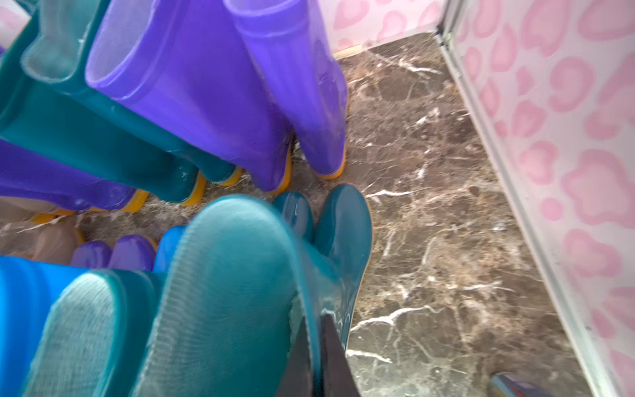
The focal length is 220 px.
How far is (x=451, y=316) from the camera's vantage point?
0.974ft

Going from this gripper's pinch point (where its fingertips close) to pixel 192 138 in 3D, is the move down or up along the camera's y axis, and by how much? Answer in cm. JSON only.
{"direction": "up", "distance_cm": 10.4}

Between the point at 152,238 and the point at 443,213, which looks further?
the point at 152,238

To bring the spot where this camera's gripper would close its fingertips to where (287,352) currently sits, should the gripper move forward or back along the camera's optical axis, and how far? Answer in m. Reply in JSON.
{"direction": "forward", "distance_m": 0.036}

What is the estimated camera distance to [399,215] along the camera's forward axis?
1.140 ft

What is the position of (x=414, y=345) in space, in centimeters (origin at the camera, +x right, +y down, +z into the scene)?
(13.3, 18.1, 29.5)

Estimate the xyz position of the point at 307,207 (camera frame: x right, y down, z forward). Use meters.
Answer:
(-0.011, 0.011, 0.329)

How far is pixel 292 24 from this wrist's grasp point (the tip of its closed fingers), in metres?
0.152

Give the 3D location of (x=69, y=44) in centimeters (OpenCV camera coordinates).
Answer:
(-19.5, -11.5, 17.6)

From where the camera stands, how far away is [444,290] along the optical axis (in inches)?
12.10

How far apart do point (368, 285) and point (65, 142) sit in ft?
1.253

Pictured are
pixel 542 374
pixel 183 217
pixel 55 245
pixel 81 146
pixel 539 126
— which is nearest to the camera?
pixel 81 146

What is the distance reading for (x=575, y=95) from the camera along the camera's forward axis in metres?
0.274

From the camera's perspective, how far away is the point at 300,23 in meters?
0.133

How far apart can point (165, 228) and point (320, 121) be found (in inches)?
14.52

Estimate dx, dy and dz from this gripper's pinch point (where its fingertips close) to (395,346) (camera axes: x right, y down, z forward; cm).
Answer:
(10.8, 13.4, 20.3)

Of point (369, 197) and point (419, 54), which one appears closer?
point (369, 197)

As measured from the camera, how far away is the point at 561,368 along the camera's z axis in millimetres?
262

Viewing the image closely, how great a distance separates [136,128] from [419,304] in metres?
0.387

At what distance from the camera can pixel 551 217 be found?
0.338 meters

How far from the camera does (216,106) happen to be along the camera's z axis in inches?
8.41

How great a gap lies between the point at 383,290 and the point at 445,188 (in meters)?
0.176

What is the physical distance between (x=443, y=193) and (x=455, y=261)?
0.095m

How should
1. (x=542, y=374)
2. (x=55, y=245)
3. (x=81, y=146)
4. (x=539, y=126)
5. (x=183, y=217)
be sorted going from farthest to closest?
(x=55, y=245) → (x=183, y=217) → (x=539, y=126) → (x=542, y=374) → (x=81, y=146)

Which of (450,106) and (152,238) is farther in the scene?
(152,238)

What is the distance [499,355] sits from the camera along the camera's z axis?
0.275m

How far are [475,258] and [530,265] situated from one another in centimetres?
6.6
